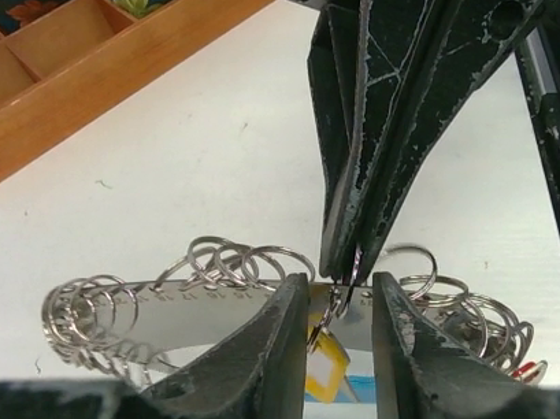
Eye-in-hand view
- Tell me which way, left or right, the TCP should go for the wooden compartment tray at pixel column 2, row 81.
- left
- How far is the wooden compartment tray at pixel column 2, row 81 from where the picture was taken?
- approximately 0.444 metres
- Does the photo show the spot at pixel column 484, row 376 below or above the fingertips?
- below
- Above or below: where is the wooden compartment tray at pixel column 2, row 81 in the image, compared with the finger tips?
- above
